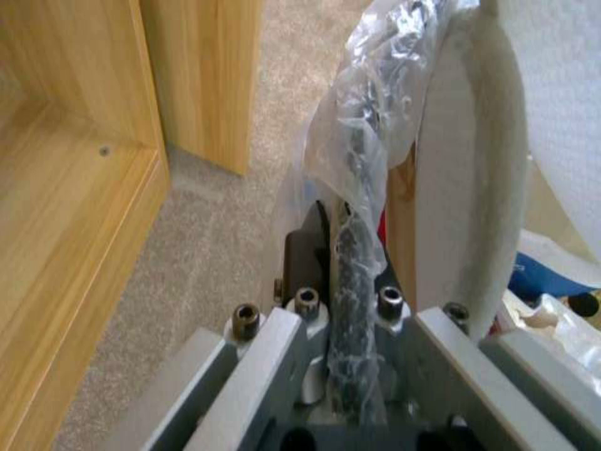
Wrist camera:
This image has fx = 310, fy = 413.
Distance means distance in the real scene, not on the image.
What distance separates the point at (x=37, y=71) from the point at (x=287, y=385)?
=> 574 mm
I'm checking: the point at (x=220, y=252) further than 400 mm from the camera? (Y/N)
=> Y
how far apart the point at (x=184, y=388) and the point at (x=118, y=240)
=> 436 mm
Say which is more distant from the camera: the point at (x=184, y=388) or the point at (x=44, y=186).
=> The point at (x=44, y=186)
